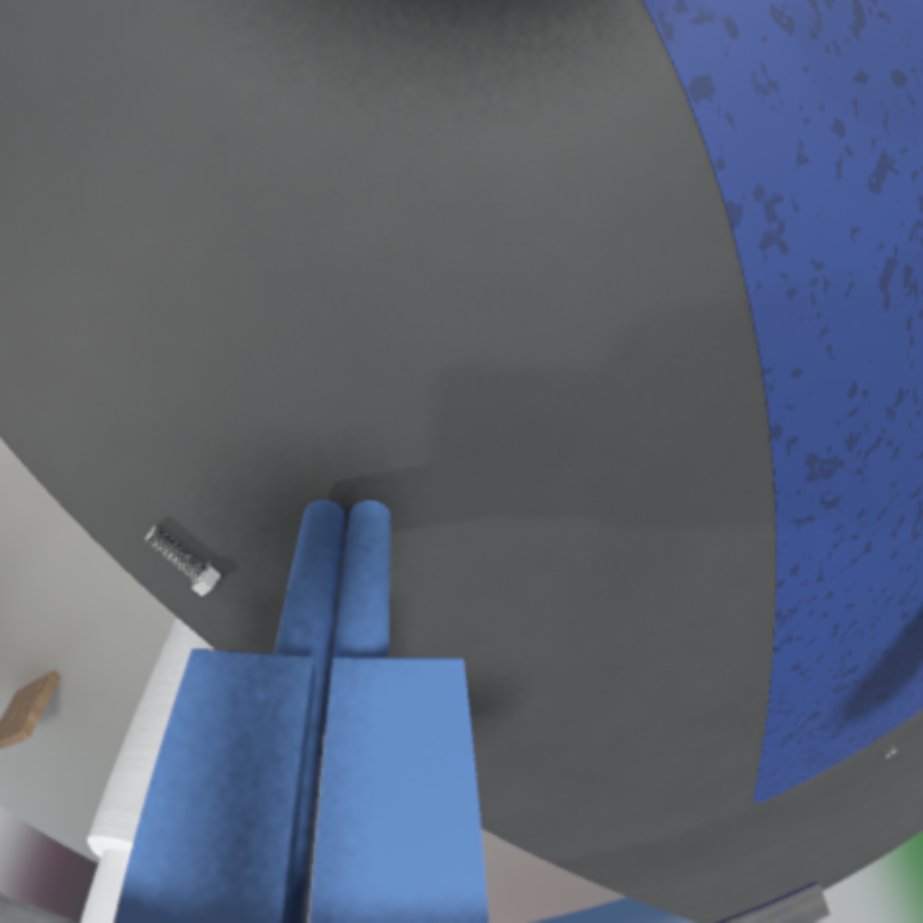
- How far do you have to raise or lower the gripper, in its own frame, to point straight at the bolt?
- down by 1.4 cm
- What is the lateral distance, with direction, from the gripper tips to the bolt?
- left by 4.3 cm
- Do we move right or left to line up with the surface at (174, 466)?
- left
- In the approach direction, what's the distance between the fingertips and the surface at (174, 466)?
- 0.7 cm
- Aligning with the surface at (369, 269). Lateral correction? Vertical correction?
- right by 0.6 cm and up by 5.5 cm
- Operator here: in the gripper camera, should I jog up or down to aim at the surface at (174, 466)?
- up
